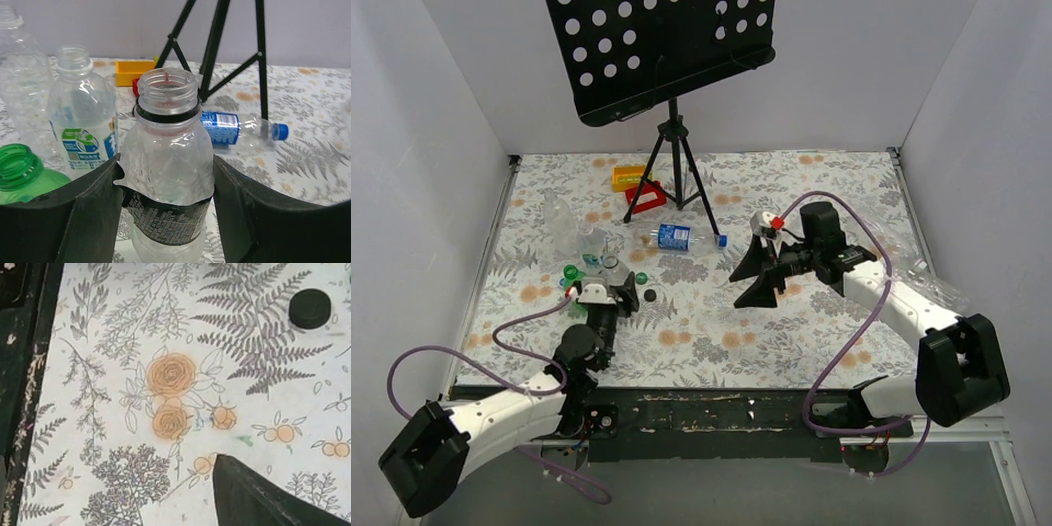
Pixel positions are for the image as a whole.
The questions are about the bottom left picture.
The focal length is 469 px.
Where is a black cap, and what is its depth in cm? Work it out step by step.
Position in the image: (312, 307)
Edges: (309, 288), (309, 328)
Span in pixels = 328 - 288 = 40 px
True span ≈ 3.1 cm
Depth = focal length * true span / span in pixels = 469 * 3.1 / 40 = 36.3 cm
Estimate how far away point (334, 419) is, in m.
0.313
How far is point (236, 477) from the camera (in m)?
0.123
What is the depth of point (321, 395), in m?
0.323
